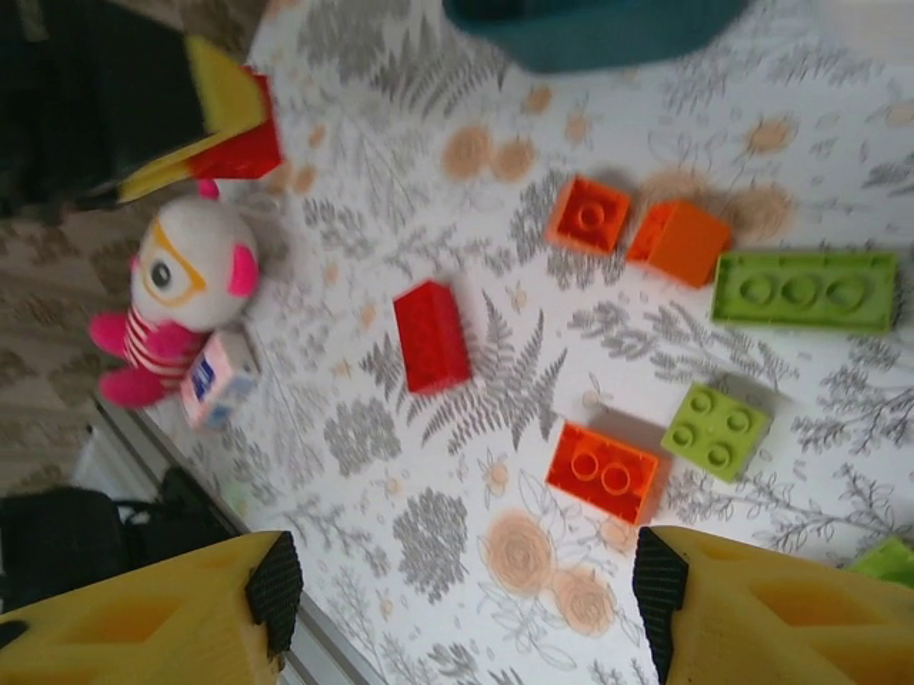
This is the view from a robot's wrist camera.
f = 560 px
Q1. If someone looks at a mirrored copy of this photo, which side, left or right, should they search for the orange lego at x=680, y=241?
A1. left

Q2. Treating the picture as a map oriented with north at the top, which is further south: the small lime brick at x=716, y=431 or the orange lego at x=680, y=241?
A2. the small lime brick

